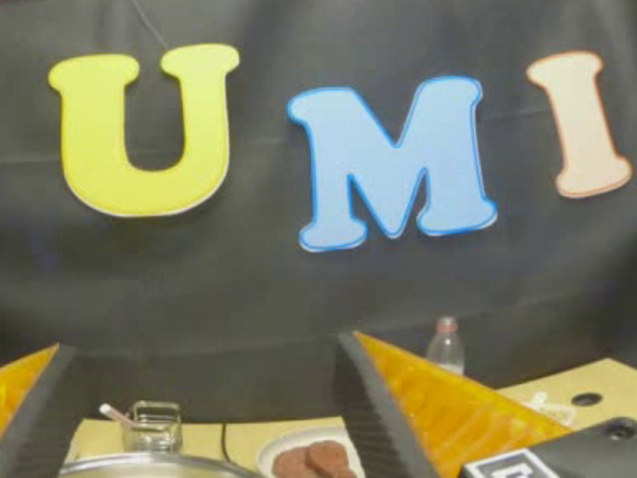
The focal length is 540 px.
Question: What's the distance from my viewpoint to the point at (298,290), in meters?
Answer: about 0.928 meters

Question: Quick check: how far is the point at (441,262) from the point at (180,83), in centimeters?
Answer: about 60.6 centimeters

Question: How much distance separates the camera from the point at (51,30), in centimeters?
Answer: about 81.4 centimeters

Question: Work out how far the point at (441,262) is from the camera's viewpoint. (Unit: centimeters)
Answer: about 96.7 centimeters

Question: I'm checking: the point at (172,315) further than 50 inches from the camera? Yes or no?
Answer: no

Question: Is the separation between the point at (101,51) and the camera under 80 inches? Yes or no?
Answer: yes

